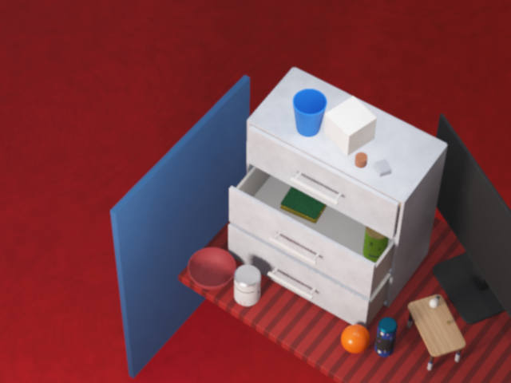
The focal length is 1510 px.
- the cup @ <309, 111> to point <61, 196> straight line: 1.7 meters
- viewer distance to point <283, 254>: 4.2 meters
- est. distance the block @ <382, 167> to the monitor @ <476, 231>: 0.4 meters
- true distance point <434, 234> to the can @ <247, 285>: 0.6 meters
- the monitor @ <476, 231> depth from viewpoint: 4.2 meters
